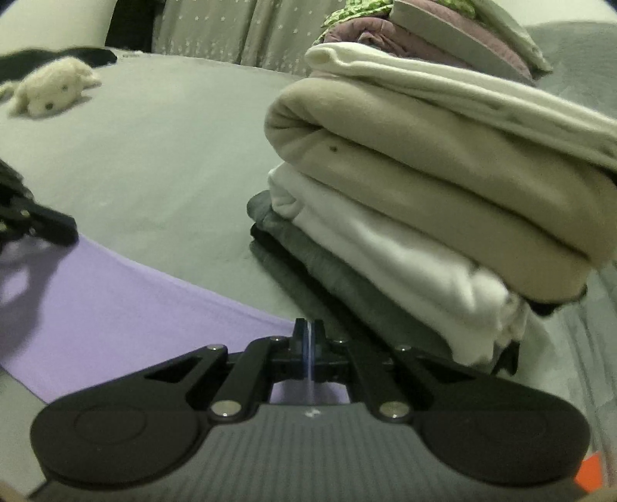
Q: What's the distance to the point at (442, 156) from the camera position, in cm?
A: 11.0 cm
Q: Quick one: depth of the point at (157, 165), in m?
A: 0.296 m
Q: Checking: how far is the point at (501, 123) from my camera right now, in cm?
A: 8.5 cm
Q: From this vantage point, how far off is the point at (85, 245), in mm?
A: 184 mm
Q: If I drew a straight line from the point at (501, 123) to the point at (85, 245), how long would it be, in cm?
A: 28.2 cm
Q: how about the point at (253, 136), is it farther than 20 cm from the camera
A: yes
